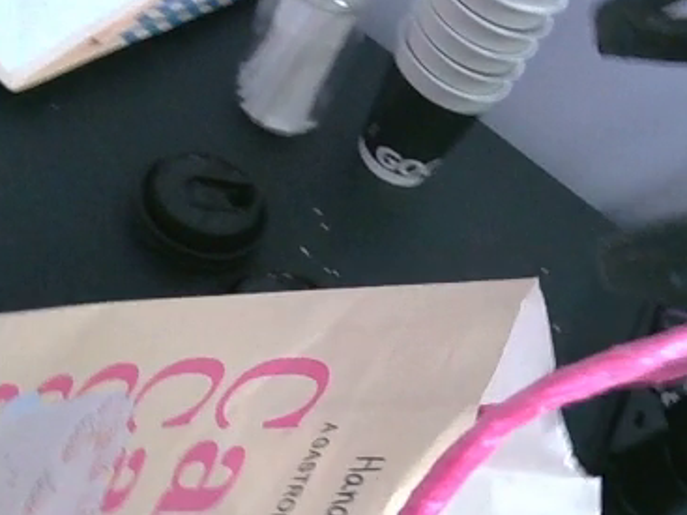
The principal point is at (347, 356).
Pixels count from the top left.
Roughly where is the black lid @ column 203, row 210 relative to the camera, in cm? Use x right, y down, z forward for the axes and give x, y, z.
(-9.3, -9.2, 46.9)
